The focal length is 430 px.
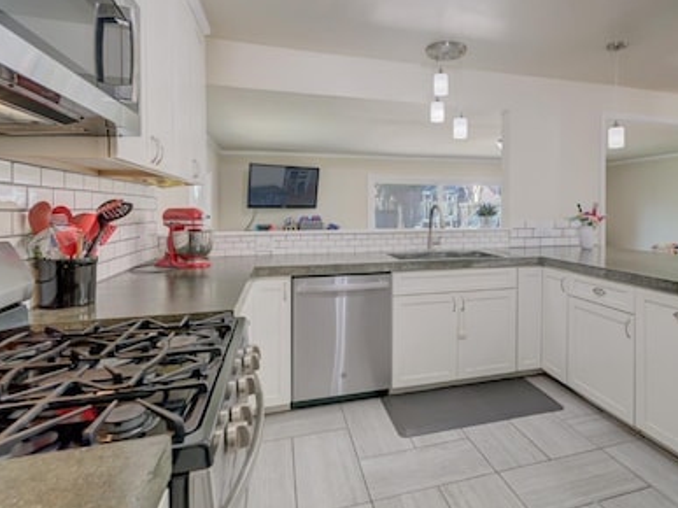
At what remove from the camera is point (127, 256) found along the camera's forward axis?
7.72 feet

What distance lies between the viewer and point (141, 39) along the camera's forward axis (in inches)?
60.3

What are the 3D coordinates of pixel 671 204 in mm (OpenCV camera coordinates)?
(5449, -803, 6104)

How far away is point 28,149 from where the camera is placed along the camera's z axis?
133 cm

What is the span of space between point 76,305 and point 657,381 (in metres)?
2.32

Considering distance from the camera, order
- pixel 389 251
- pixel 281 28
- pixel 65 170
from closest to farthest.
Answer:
1. pixel 65 170
2. pixel 281 28
3. pixel 389 251

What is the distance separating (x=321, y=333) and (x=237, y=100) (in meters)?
1.94

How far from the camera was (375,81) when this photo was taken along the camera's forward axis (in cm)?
303

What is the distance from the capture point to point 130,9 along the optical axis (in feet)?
3.92

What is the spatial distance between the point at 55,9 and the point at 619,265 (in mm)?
2478

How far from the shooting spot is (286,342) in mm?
2587

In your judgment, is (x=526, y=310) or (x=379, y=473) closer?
(x=379, y=473)

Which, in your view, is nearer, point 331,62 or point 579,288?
point 579,288

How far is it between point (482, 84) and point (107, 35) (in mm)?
2754

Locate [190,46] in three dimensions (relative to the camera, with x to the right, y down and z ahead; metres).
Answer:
(-0.71, -1.06, 2.31)

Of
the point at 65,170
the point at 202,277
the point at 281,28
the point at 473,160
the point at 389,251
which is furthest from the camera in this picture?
the point at 473,160

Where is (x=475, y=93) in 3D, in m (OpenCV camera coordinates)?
(1.09, -1.25, 3.15)

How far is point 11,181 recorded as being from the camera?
1438mm

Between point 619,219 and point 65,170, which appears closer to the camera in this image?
point 65,170

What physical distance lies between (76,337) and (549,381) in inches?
104

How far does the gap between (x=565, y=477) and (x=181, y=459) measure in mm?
1756

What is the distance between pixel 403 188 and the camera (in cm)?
713

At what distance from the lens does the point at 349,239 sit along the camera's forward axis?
10.4 feet
